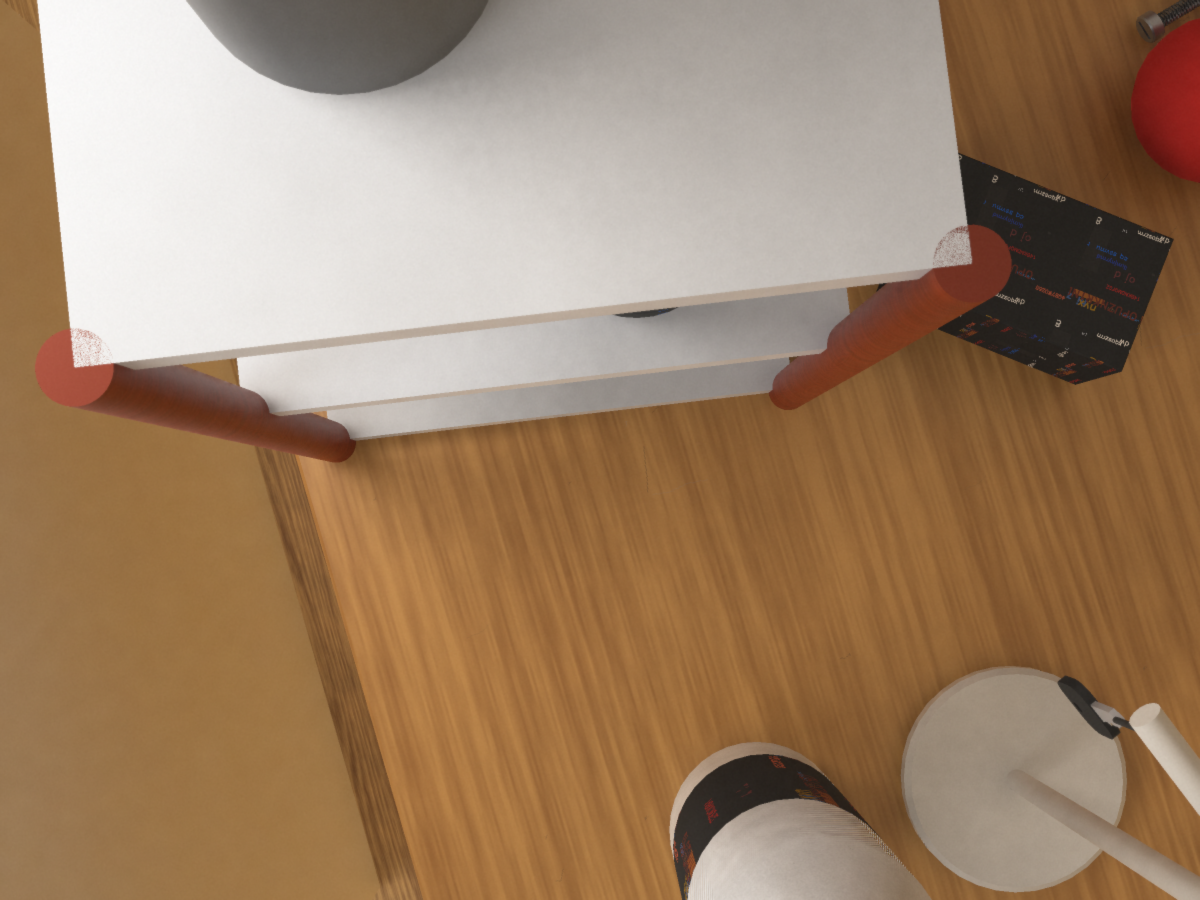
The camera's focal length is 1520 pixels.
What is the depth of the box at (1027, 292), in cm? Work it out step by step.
Real size: about 8.6 cm
Edge pixels: (1003, 354), (1066, 196)
Apparent size = sqrt((1066 - 1003)^2 + (354 - 196)^2) = 170 px
Depth = focal length * real size / apparent size = 1520 * 8.6 / 170 = 76.9 cm
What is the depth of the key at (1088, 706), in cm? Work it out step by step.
Real size: about 2.4 cm
Edge pixels: (1057, 682), (1119, 731)
Apparent size = sqrt((1119 - 1057)^2 + (731 - 682)^2) = 79 px
Depth = focal length * real size / apparent size = 1520 * 2.4 / 79 = 46.2 cm
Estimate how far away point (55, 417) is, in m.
1.046
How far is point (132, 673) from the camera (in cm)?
104.8
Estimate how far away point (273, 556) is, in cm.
159.2
